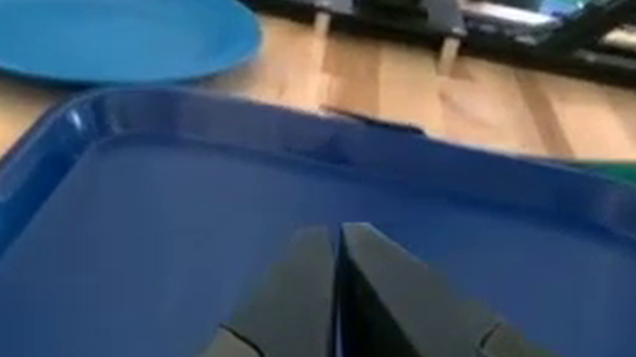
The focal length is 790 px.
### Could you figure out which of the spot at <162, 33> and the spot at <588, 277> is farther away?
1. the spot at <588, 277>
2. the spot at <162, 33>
2

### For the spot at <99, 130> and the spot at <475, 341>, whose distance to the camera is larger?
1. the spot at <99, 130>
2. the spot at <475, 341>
1

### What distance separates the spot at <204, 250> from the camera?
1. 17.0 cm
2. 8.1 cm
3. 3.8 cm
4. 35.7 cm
4

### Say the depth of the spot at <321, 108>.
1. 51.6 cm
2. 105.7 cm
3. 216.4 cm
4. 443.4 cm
1

